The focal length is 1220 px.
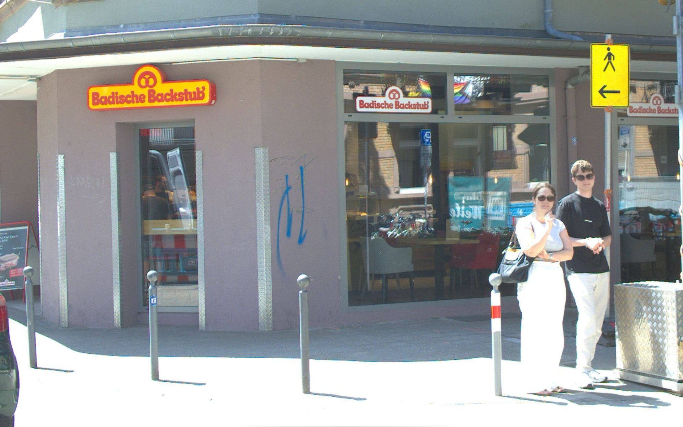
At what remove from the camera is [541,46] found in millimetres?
15163

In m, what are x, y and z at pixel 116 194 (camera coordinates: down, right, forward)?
(-0.18, -2.60, 14.21)

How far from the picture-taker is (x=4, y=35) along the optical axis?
18.7 m

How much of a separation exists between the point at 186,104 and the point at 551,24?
4.67 m

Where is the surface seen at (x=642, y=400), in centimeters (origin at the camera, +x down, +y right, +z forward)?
(147, 235, 943)

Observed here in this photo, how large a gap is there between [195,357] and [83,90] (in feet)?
13.1

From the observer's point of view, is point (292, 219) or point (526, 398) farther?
point (292, 219)

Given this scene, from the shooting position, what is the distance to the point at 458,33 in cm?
1473

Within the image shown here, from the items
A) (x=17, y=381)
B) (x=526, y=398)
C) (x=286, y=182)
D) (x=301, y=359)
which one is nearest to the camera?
(x=17, y=381)

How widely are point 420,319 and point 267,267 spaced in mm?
2009

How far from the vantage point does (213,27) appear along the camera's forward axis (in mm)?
13853

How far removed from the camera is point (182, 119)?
1394cm

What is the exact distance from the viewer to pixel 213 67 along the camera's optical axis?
538 inches

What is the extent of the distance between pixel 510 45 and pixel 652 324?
563 cm

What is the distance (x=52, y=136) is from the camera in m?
15.2

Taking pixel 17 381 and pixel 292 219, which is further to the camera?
pixel 292 219

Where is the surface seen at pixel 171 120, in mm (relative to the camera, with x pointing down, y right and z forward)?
(-1005, -1916, 13903)

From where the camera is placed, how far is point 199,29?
1395cm

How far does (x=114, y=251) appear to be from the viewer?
14205 millimetres

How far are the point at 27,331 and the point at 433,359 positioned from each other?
17.8 feet

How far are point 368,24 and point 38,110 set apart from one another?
247 inches

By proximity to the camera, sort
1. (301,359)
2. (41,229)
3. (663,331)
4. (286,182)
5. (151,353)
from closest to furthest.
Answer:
(663,331) < (301,359) < (151,353) < (286,182) < (41,229)

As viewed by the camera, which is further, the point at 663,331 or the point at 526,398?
the point at 663,331
